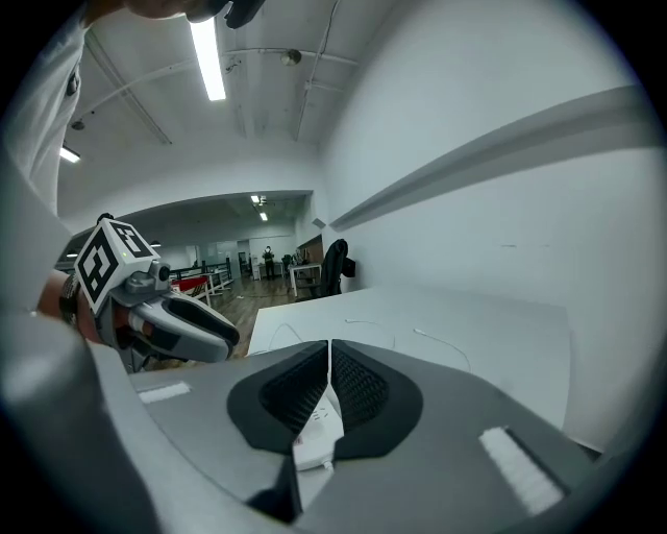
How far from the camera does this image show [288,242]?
5306 mm

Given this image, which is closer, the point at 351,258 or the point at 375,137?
the point at 375,137

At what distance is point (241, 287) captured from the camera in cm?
472.6

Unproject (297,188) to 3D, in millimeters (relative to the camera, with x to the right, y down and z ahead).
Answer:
(-660, -1263, 2425)

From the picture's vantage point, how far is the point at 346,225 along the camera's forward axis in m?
2.286

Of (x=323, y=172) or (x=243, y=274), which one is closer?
(x=323, y=172)

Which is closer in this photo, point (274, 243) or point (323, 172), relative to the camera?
point (323, 172)

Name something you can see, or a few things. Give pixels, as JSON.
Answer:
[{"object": "strip", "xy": [315, 433]}]

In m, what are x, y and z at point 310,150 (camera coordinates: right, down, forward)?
(-0.487, -2.046, 2.447)

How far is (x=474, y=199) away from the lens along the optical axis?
64.4cm

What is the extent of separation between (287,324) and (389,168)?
1.219m

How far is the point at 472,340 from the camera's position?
0.317m

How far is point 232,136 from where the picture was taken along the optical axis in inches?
75.15

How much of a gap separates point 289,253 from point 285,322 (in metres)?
5.000

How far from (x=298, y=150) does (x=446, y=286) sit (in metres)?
2.960

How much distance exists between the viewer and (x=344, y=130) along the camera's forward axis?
1554 mm

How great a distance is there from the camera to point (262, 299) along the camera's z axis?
130.89 inches

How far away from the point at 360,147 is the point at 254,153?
1898 millimetres
